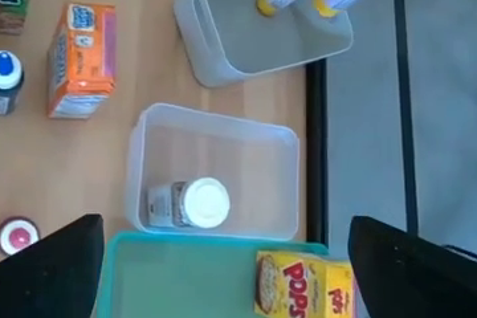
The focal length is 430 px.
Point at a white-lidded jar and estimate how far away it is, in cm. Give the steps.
Position in the image: (187, 203)
Edge pixels: (188, 182), (188, 225)
Span in the image = 225 - 182 = 43 px
Physical span ≈ 3.8 cm
Distance = focal length × physical span / span in the image = 430 × 3.8 / 43 = 38.0 cm
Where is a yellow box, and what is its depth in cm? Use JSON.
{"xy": [305, 296], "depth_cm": 43.3}
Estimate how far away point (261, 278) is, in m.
0.50
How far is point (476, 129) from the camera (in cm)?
214.1
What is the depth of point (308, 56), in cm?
57.9
